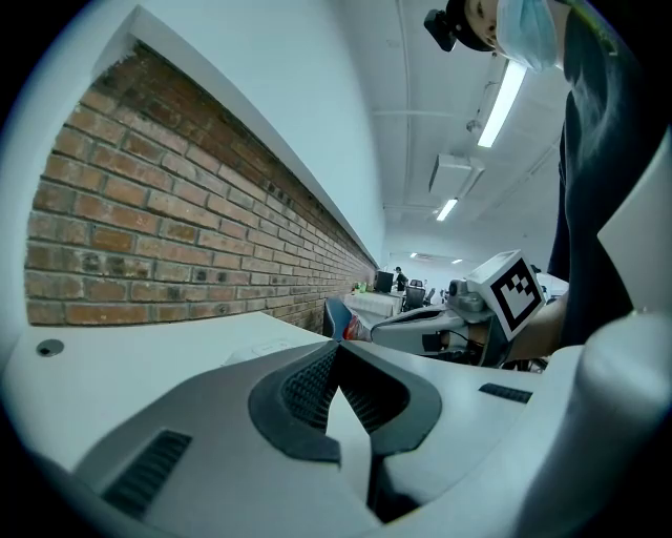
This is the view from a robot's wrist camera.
Prompt: What's the distance to the surface at column 205, row 361 from the camera position (cm)? Reply in plain English.
Response: Roughly 25.7 cm.

Prompt: Please compare the surface at column 314, row 249 and the surface at column 368, row 265 and say which is nearer to the camera. Reply in plain English.
Response: The surface at column 314, row 249 is closer.

Prompt: The surface at column 415, row 286 and the surface at column 368, row 265: distance (cm)? Reply in plain English.
Response: Roughly 163.6 cm in a straight line.

